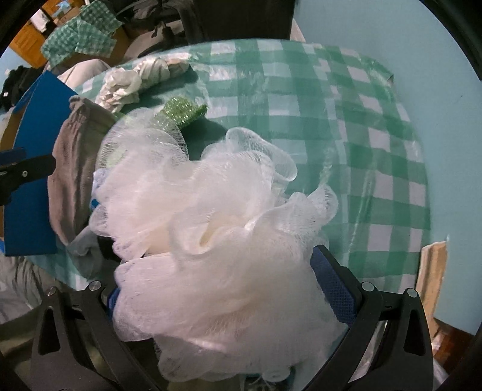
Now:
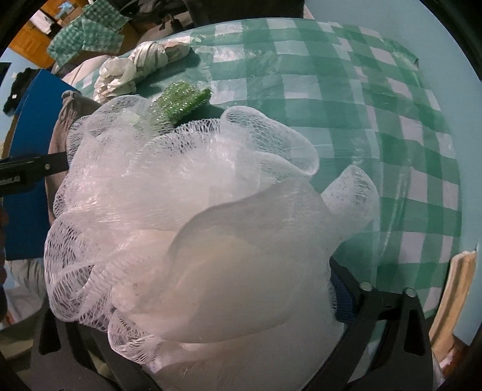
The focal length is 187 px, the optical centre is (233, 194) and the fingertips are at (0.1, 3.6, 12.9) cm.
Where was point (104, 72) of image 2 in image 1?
[110, 81]
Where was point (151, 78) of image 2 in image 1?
[152, 90]
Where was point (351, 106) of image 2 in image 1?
[324, 121]
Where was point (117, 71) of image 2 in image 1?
[124, 81]
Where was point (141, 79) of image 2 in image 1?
[144, 90]
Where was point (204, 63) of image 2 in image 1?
[201, 81]
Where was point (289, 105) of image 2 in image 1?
[272, 121]
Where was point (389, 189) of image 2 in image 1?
[356, 189]
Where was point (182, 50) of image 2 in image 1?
[183, 67]
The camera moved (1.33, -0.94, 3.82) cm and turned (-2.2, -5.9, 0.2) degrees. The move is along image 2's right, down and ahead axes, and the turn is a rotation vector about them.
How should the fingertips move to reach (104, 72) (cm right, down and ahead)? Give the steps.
Same point in image 1: (110, 81)
Lens distortion: too large to triangulate
Depth ≈ 15.7 cm
Right of the camera ≈ -16.7 cm
Down from the camera ≈ -15.8 cm
Offset = (right, down, depth) - fingertips = (-16.7, -15.8, 15.7) - (0.1, 3.6, 12.9) = (-16.8, -19.4, 2.8) cm
Would the fingertips close on that exact spot? no
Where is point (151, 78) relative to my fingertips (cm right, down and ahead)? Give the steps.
Same point in image 1: (152, 90)
Lens distortion: too large to triangulate
Depth ≈ 20.2 cm
Right of the camera ≈ -11.3 cm
Down from the camera ≈ -16.1 cm
Offset = (right, down, depth) - fingertips = (-11.3, -16.1, 20.2) - (0.1, 3.6, 12.9) = (-11.4, -19.7, 7.3) cm
Would the fingertips close on that exact spot? no
